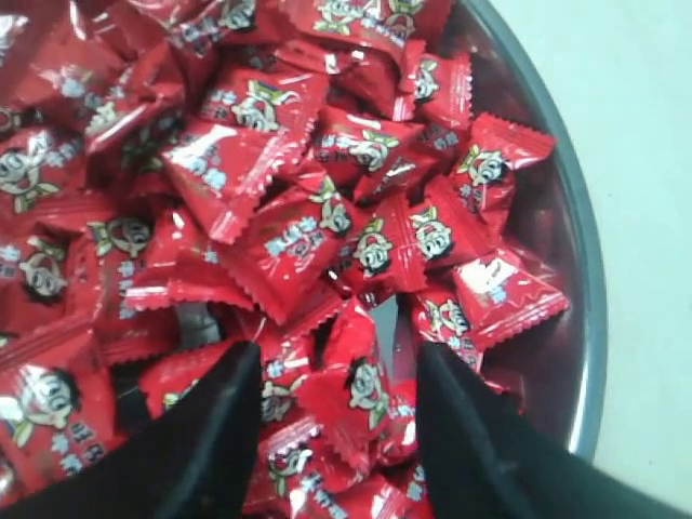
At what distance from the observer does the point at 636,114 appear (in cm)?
23.8

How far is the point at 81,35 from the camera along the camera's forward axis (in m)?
0.13

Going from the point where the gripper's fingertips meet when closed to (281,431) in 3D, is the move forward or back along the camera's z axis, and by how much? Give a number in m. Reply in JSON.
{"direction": "forward", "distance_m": 0.020}

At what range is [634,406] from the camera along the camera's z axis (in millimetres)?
202

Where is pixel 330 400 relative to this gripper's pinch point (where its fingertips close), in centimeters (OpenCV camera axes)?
(-0.3, 0.9, 1.2)

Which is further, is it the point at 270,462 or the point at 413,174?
the point at 413,174

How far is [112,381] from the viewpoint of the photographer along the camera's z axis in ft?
0.42

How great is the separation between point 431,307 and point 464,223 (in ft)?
0.09

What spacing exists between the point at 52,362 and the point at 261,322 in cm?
4.8

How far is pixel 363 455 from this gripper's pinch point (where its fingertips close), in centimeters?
2.8

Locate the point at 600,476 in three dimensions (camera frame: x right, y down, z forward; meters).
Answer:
(0.033, 0.031, 0.069)

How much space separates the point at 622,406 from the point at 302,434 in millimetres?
130

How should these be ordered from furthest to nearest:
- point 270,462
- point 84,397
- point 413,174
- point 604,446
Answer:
point 604,446 → point 413,174 → point 270,462 → point 84,397

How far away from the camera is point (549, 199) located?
0.17 meters

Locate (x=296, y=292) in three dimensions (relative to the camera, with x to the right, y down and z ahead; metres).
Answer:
(-0.012, 0.014, 0.137)

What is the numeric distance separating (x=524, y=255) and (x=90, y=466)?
0.463 ft

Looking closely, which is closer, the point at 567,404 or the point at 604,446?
the point at 567,404

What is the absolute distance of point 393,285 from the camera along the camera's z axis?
0.16 metres

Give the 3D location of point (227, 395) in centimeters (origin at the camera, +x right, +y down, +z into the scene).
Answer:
(-2.0, 2.7, 9.0)

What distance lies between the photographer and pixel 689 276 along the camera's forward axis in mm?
228

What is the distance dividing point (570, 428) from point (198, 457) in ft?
0.37

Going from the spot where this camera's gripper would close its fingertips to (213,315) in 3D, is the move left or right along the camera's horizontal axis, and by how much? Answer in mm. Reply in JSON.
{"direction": "left", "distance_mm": 36}

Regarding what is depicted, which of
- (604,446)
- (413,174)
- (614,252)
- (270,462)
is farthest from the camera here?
(614,252)

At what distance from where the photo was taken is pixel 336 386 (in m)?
0.13

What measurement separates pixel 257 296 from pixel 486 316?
71mm

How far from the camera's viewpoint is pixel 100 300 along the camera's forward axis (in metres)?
0.13

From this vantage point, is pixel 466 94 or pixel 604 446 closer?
pixel 466 94
